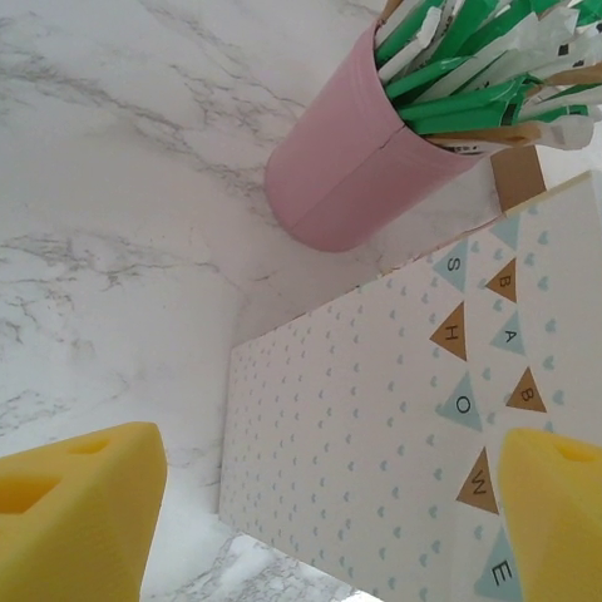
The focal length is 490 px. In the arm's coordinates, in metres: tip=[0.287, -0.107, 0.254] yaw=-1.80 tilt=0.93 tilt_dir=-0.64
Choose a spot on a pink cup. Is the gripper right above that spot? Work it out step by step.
Pink cup: at (350, 168)
Spot straight below the gripper: (146, 455)
Offset right in the picture ≈ 0.083 m
Offset up in the picture ≈ 0.170 m
Picture right, in the arm's axes = (cos(yaw), sin(yaw)) = (cos(-1.80), sin(-1.80)) = (-0.227, -0.974)
Picture up, in the arm's axes = (-sin(yaw), cos(yaw)) = (0.974, -0.227)
Move = offset right × picture right + offset up × picture up = 0.083 × (-0.227, -0.974) + 0.170 × (0.974, -0.227) = (0.147, -0.119) m
New position = tip + move = (0.287, -0.107) + (0.147, -0.119) = (0.434, -0.226) m
Distance to move = √(0.147² + (-0.119)²) = 0.189 m
Lined up (within 0.02 m)? 0.189 ≥ 0.02, so no
